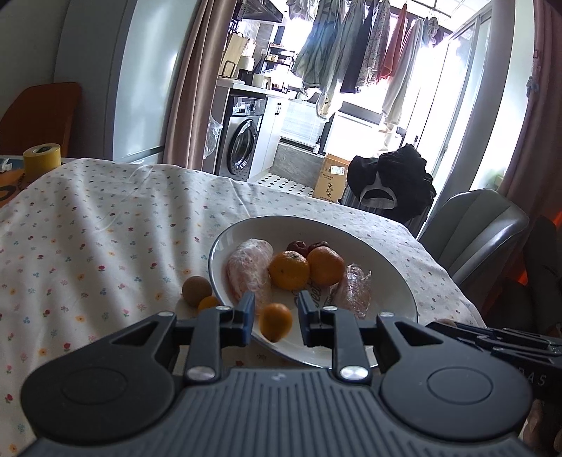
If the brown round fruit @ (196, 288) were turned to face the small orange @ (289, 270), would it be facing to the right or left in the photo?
Right.
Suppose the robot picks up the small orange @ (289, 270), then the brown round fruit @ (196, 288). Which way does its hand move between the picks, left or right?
Left.
